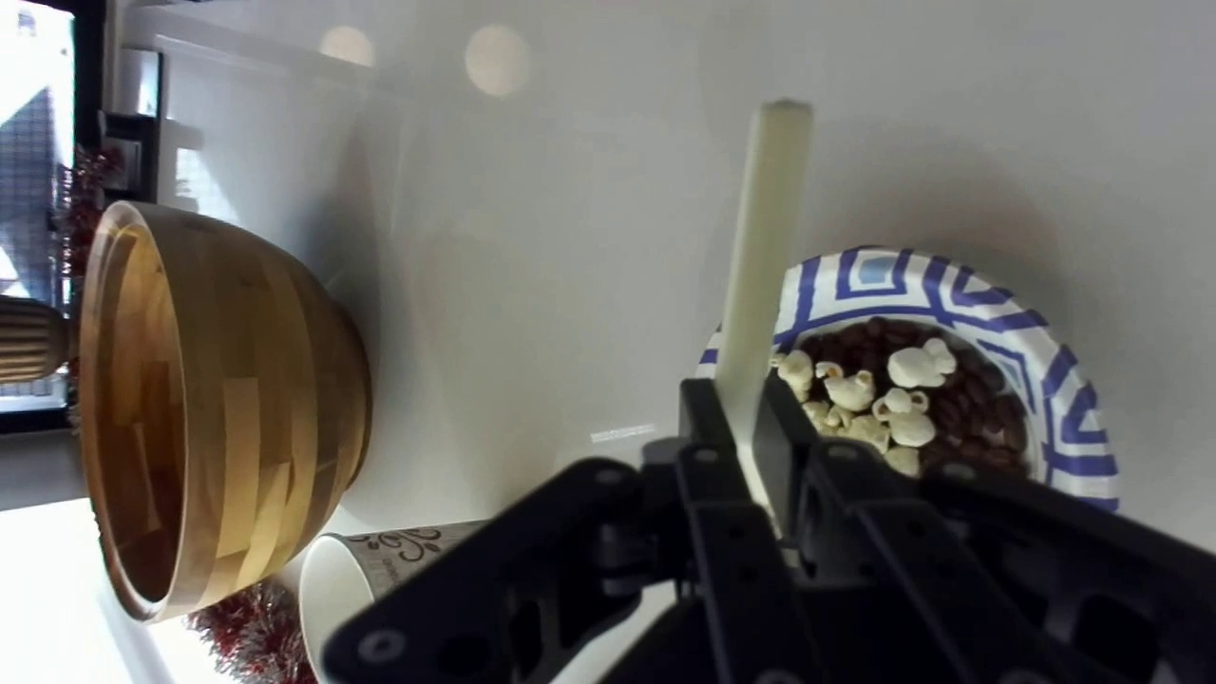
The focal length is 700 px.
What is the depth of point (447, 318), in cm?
48.1
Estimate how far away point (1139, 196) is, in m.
0.22
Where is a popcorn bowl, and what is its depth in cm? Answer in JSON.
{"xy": [863, 283], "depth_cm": 24.8}
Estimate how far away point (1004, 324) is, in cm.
21.1
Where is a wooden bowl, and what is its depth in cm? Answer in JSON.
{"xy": [225, 402], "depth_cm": 41.1}
